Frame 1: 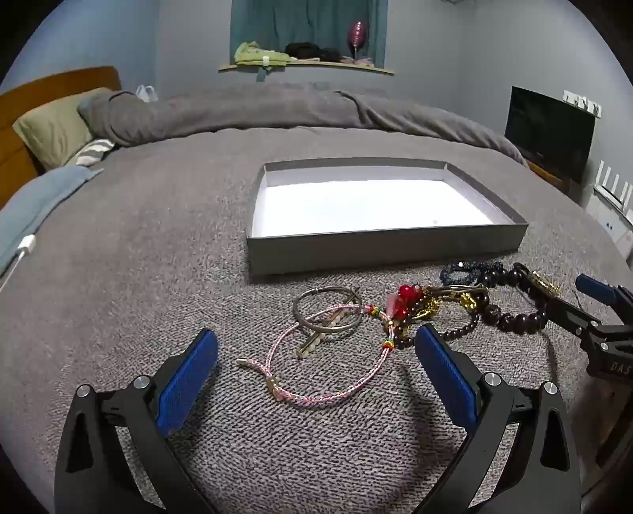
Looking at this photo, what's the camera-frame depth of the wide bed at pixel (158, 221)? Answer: 25.7 cm.
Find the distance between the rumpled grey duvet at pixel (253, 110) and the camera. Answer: 64.5 cm.
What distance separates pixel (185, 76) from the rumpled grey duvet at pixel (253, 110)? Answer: 176.8 cm.
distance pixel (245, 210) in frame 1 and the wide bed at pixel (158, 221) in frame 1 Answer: 11.8 cm.
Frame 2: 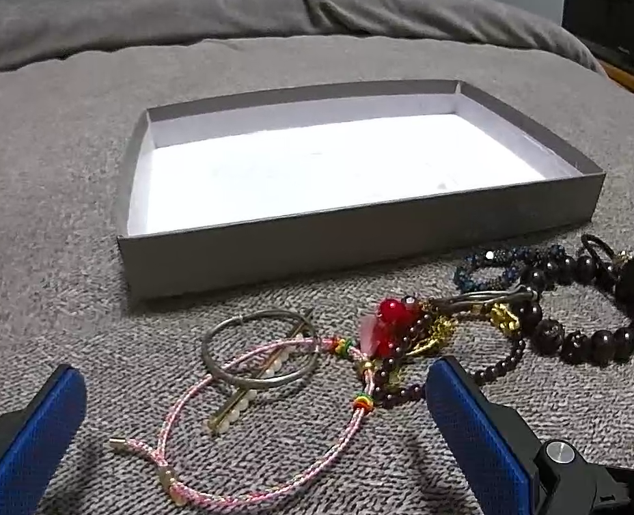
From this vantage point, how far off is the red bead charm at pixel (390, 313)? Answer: 16.1 cm.
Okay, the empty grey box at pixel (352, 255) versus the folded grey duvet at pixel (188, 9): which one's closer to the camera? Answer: The empty grey box.
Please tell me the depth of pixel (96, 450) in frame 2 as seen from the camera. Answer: 11.6 cm.
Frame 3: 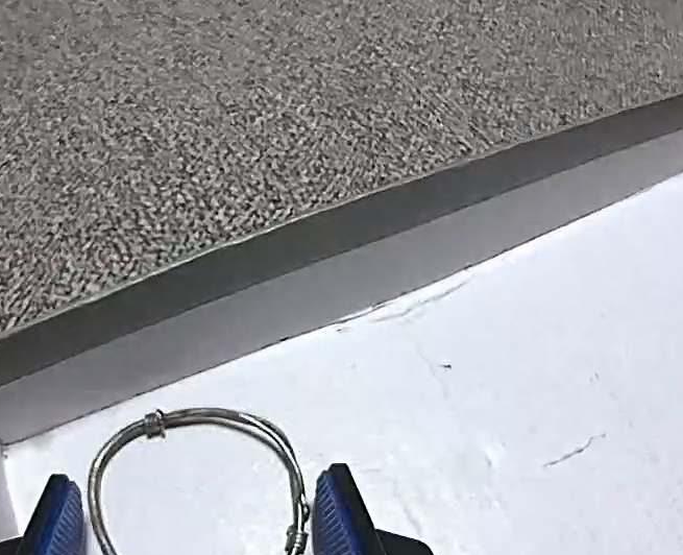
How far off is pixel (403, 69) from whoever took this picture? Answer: 21.8 cm.
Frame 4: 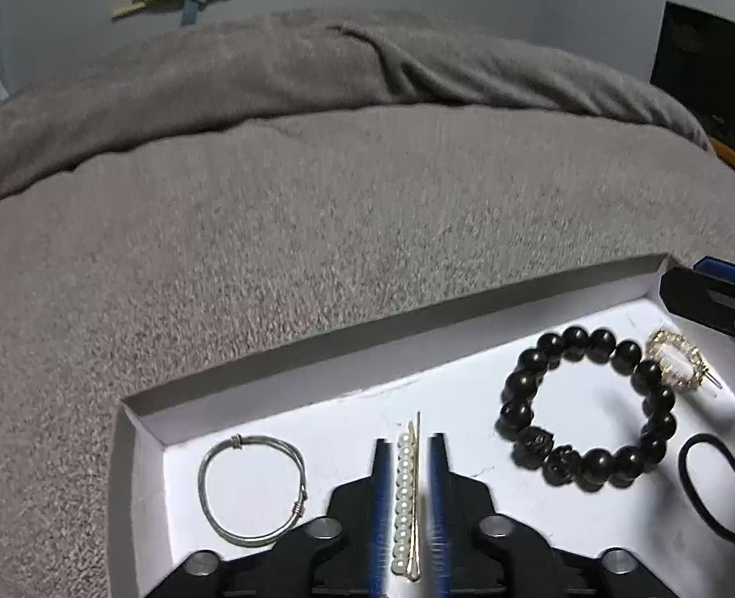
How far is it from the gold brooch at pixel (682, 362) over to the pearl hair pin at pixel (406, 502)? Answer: 16.6 cm.
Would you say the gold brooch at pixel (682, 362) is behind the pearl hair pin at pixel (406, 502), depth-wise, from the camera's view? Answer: Yes.
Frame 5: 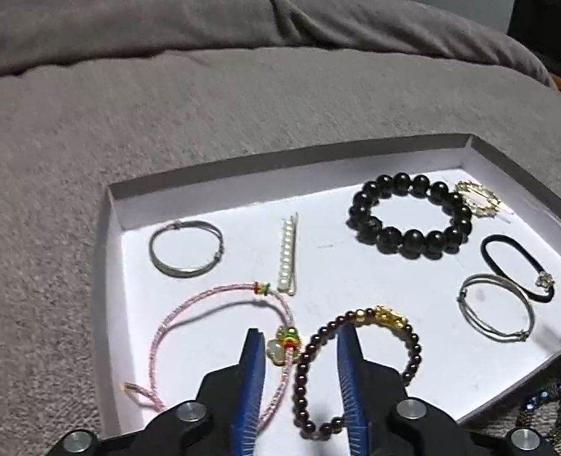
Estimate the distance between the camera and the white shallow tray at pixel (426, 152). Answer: 28.8 cm.
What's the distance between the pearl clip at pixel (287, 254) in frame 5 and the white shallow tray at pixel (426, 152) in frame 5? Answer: 15.4 cm.
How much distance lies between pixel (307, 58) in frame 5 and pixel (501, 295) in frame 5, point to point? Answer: 49.2 cm.
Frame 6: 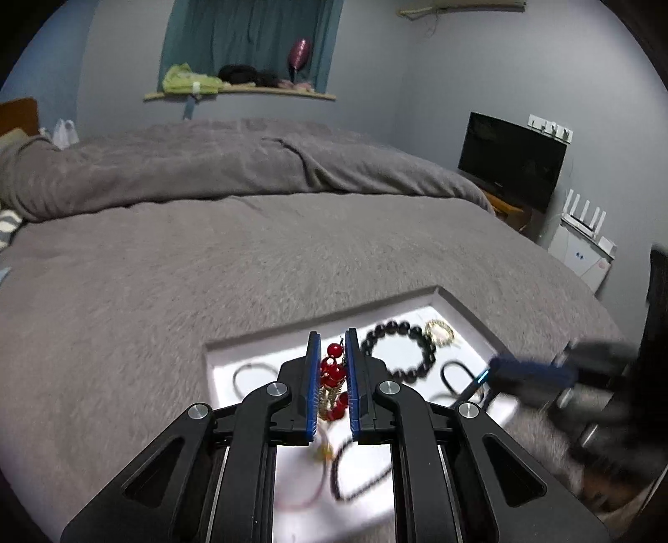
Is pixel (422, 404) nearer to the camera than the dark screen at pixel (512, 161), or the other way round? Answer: Pixel (422, 404).
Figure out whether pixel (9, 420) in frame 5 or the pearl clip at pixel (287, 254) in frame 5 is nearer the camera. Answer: Pixel (9, 420) in frame 5.
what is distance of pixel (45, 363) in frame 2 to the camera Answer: 14.5 cm.
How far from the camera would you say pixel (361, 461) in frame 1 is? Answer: 8.1 cm.
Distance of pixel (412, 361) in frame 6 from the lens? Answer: 25.8 cm.
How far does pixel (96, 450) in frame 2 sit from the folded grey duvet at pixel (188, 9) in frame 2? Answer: 75.4 cm.
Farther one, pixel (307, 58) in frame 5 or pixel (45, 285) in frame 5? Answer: Pixel (307, 58) in frame 5.
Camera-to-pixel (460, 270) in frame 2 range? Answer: 20.5 cm.
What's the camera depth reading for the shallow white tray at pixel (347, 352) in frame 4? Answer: 15.8 cm.
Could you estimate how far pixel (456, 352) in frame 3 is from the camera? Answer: 15.3 cm.
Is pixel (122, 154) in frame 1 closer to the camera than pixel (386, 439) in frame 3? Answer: No.
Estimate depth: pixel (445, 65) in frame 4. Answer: 51.4 cm.
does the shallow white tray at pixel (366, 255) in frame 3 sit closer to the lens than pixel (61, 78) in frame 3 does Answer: Yes.
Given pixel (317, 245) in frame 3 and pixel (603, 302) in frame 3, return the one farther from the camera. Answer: Pixel (603, 302) in frame 3.
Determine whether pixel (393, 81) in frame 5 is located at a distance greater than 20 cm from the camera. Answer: Yes.
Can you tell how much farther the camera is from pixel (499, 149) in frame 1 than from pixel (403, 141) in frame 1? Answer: 11.8 cm.
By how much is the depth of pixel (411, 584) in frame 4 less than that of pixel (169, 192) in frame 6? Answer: 38.7 cm.
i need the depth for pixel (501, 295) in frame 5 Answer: 19.6 cm.
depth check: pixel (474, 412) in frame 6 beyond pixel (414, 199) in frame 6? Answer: No.
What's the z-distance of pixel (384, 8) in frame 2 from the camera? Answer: 71.5 cm.
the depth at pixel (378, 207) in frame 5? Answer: 25.9 cm.
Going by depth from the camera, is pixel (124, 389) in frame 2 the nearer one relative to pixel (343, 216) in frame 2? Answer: Yes.
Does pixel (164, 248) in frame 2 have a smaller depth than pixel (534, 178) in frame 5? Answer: Yes.
